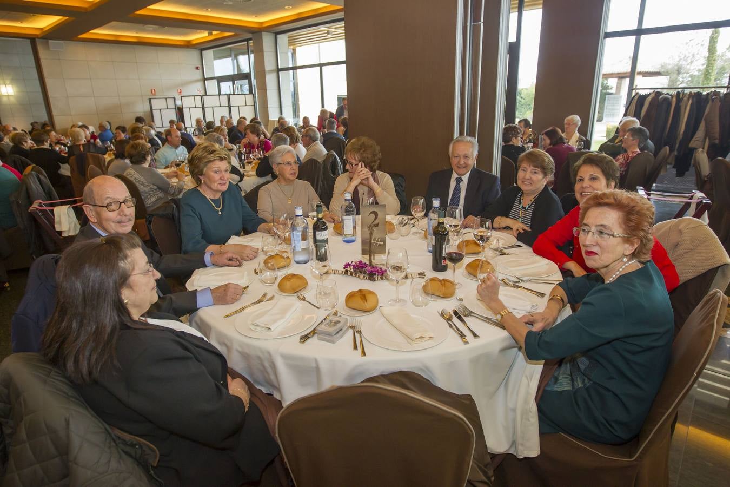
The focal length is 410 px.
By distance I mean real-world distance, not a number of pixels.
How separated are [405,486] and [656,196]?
3.43 m

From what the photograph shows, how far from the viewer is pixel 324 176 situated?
187 inches

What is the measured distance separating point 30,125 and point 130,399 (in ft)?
54.1

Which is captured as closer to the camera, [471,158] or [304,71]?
[471,158]

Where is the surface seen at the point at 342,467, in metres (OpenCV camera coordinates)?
(-0.06, 0.57, 1.04)

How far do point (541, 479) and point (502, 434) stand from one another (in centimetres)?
20

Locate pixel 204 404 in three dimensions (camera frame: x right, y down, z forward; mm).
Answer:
(-487, 488, 1241)

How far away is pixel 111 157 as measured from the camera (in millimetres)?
7957

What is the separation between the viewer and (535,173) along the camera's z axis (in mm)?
2898

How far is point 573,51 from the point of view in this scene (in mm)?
7801

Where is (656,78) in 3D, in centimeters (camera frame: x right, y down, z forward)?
(535, -302, 750)

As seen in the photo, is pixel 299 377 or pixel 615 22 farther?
pixel 615 22

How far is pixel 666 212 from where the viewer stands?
648 cm

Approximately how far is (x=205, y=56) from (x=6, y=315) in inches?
588

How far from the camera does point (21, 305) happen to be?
1469mm

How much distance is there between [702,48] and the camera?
6.85 m

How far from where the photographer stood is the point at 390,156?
4.33 m

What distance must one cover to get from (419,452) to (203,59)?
18162 millimetres

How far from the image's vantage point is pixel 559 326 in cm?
147

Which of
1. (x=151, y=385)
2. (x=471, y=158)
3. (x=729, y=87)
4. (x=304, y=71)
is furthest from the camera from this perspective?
(x=304, y=71)

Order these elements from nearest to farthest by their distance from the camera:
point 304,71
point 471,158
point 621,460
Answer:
point 621,460 < point 471,158 < point 304,71

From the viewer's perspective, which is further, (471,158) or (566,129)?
(566,129)

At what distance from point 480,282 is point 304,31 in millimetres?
12876
